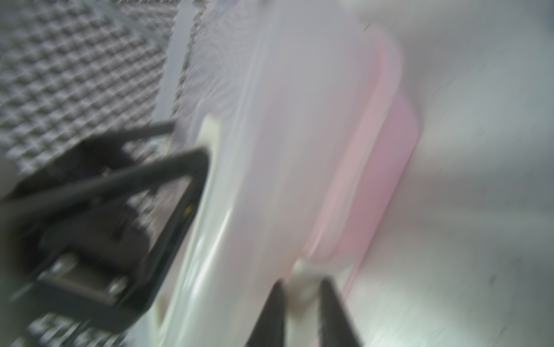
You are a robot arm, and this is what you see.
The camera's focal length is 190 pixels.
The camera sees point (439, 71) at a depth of 139 mm.
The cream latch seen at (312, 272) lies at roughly 85 mm from the camera.
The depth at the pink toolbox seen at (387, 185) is 141 mm.
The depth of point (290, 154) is 74 mm.
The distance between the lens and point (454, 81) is 131 mm.
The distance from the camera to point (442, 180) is 126 mm.
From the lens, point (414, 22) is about 158 mm away.
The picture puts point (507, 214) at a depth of 103 mm.
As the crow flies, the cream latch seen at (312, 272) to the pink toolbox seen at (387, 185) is 91 mm.
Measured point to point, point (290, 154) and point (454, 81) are 138 mm apart.
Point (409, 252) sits 132 mm from the camera.
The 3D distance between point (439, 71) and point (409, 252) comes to 121 mm.
